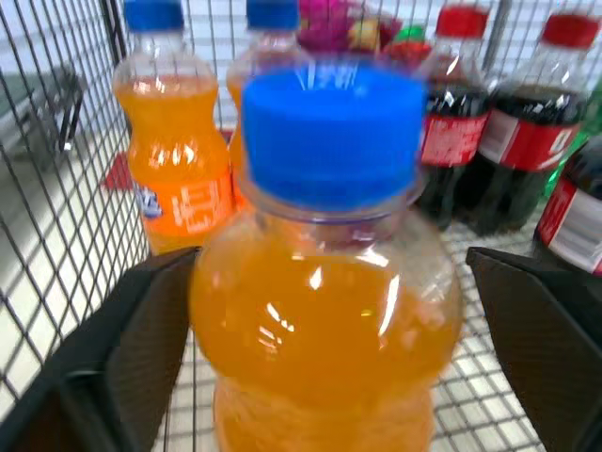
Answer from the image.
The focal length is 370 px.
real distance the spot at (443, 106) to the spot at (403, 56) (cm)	10
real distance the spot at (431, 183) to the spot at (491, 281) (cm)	19
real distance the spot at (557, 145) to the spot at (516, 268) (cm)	23
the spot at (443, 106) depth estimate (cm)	24
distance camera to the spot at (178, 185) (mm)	214
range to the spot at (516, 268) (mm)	77
